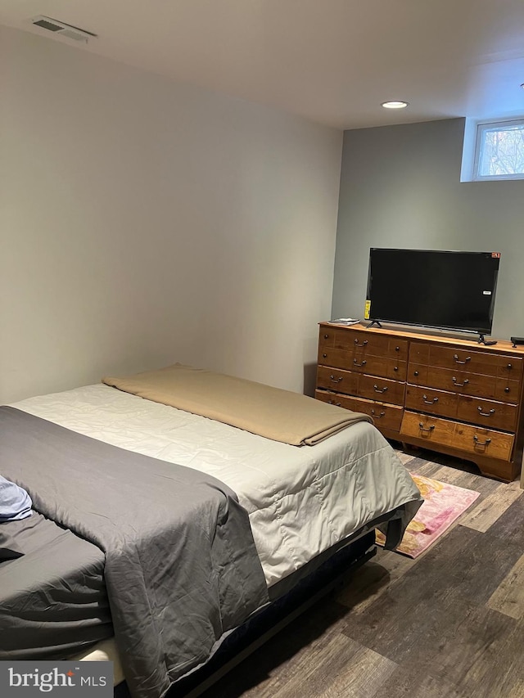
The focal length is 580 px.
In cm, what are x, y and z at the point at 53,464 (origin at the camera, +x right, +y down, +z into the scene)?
(-72, 40, 201)

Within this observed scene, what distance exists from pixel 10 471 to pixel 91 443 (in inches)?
13.9

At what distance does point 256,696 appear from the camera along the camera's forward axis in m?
1.93

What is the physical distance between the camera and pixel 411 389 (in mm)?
4105

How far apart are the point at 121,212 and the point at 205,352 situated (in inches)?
44.1

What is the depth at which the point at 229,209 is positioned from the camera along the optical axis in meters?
3.98

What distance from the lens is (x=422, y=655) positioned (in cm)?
217

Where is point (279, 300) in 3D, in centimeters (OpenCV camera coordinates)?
(14, -37, 450)

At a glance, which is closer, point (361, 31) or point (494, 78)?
point (361, 31)

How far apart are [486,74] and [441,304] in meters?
1.53

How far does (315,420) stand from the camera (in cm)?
258

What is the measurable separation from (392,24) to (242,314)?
222 centimetres

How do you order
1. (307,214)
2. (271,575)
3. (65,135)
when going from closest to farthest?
(271,575) < (65,135) < (307,214)

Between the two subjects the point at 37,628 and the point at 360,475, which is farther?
the point at 360,475

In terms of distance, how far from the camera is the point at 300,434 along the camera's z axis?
2.41 meters

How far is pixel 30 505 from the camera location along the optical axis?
1.73 metres

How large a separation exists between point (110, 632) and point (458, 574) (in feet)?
5.94

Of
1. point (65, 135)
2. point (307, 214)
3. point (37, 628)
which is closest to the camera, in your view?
point (37, 628)

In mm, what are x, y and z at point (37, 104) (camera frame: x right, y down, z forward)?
(-1093, -1191, 2842)

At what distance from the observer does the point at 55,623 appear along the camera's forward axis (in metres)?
1.39

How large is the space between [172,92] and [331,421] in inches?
87.2

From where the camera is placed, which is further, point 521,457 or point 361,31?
point 521,457

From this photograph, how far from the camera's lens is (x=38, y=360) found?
303cm
